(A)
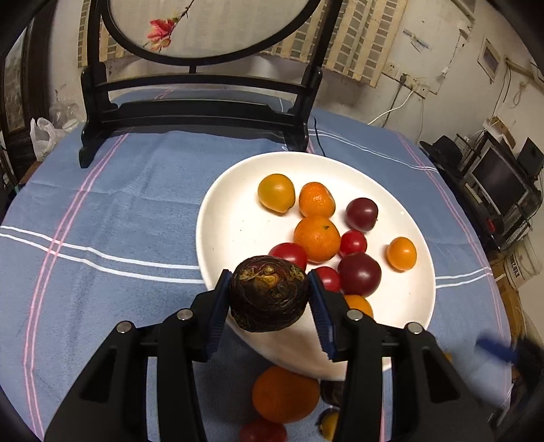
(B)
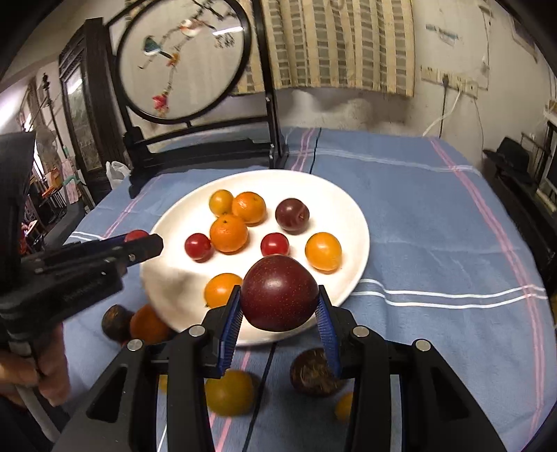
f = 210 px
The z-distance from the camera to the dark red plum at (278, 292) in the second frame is 9.5 cm.
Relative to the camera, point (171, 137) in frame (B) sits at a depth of 37.1 cm.
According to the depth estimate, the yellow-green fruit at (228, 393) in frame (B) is 11.4 cm from the camera.
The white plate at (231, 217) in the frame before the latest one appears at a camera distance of 19.6 cm.
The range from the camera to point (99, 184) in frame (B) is 118.4 cm.
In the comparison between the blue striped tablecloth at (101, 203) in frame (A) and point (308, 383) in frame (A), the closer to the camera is point (308, 383) in frame (A).
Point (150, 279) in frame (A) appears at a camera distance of 15.3 cm.
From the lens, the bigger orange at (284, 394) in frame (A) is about 9.2 cm away.
